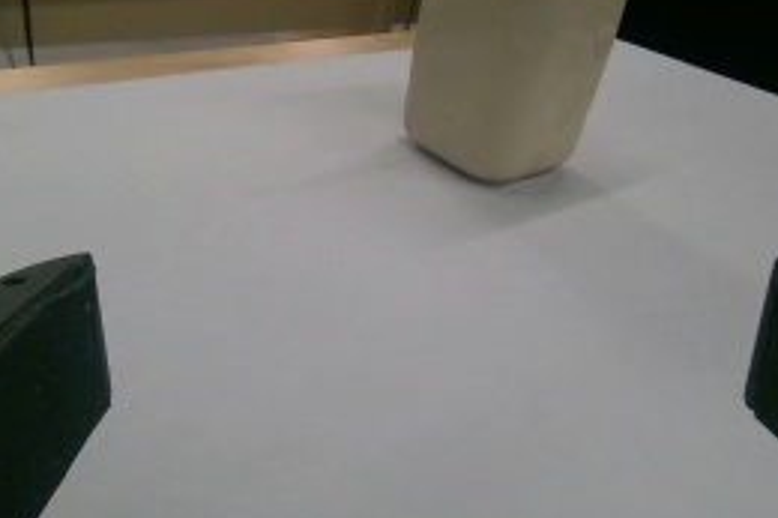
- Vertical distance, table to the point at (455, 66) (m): 0.055
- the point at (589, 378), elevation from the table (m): 0.000
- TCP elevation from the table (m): 0.089
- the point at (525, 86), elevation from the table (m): 0.057
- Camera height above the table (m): 0.153
